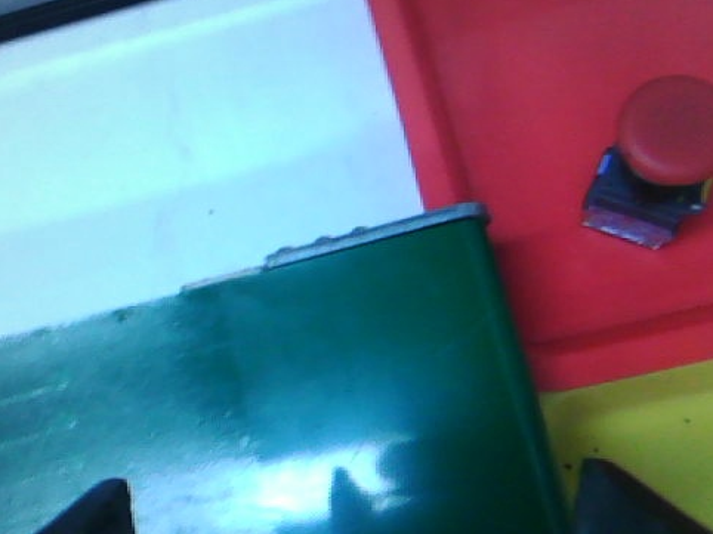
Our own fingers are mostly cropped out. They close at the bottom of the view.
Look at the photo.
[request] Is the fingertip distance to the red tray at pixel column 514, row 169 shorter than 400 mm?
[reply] Yes
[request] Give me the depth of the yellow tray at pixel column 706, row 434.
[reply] Approximately 298 mm
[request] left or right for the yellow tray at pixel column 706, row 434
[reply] Right
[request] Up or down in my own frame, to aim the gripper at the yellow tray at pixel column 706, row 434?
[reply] Down
